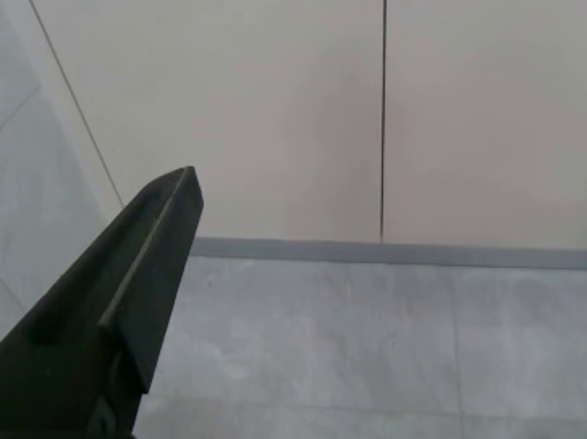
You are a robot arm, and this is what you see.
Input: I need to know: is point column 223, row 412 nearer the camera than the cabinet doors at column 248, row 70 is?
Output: no
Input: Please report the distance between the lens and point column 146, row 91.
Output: 0.724 meters
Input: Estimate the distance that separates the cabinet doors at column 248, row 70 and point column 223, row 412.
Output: 0.518 meters
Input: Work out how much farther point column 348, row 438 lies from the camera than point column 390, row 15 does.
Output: 0.198 meters
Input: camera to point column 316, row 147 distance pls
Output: 0.756 meters
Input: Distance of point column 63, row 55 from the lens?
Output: 0.703 meters
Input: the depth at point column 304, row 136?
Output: 0.744 meters
